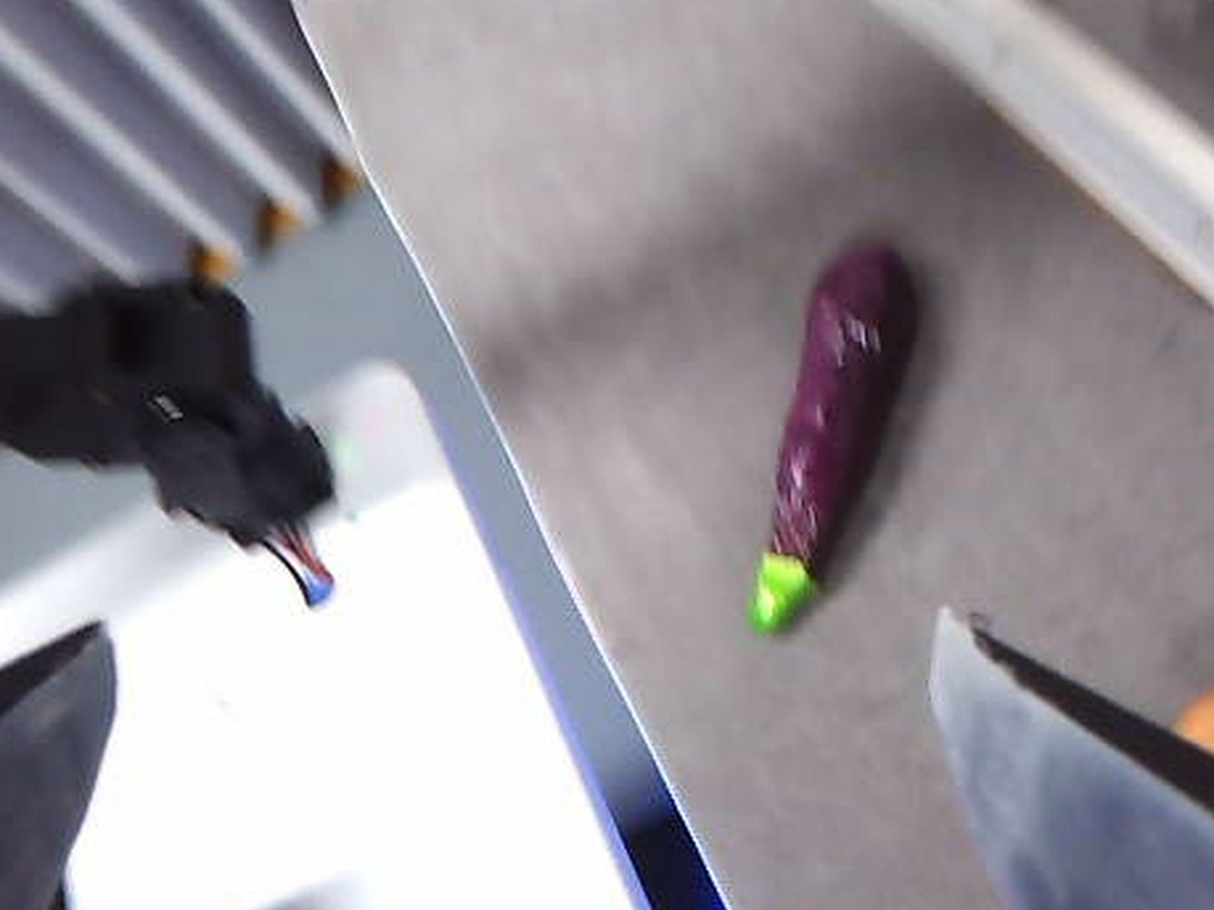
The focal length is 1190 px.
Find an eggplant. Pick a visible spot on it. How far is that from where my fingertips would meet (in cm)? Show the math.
Where the fingertips would meet: pixel (551, 708), depth ≈ 12.3 cm
Eggplant: pixel (831, 424), depth ≈ 46.8 cm
Ahead = object depth - fingertip depth = 46.8 - 12.3 = 34.5 cm
Right of the fingertips ≈ 11.3 cm
Down from the fingertips ≈ -2.9 cm
Straight-line distance = √(ahead² + right² + down²) = √(34.5² + 11.3² + (-2.9)²) = 36.4 cm
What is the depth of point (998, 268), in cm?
50.2
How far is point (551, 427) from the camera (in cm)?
55.7
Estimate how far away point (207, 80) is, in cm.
160.8
